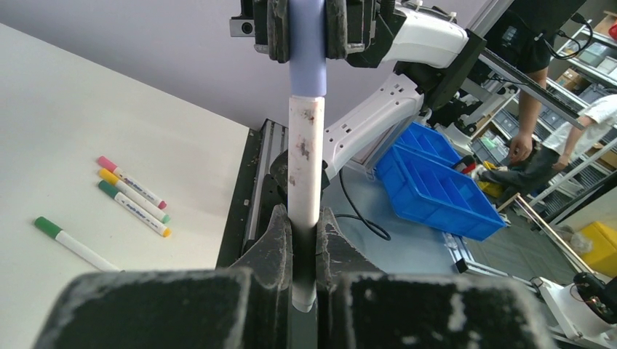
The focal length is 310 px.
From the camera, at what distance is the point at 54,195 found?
398 millimetres

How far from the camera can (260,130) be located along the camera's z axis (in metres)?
0.788

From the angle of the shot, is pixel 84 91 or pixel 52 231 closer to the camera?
pixel 52 231

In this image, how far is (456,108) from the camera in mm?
1303

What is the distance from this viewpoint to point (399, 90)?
481mm

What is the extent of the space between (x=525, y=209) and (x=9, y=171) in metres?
4.774

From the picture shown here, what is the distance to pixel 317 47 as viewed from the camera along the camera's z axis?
0.102m

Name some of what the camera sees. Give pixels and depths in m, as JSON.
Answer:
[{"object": "white pen", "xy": [304, 160], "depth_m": 0.113}, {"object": "blue cap", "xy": [308, 73], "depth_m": 0.105}]

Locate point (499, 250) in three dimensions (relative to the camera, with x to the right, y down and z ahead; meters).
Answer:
(1.891, 0.746, 3.098)

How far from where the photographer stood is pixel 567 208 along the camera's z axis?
12.819ft

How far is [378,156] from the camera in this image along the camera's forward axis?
33.40 inches

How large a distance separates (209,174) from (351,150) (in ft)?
0.854

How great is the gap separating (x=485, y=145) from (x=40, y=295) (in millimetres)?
5070

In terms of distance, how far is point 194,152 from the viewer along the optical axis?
1.912 feet

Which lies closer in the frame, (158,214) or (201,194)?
(158,214)

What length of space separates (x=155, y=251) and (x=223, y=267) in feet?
0.304

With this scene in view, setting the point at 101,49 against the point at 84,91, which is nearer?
the point at 84,91

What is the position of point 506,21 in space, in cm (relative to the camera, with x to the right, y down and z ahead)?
(50.0, -39.4, 78.7)
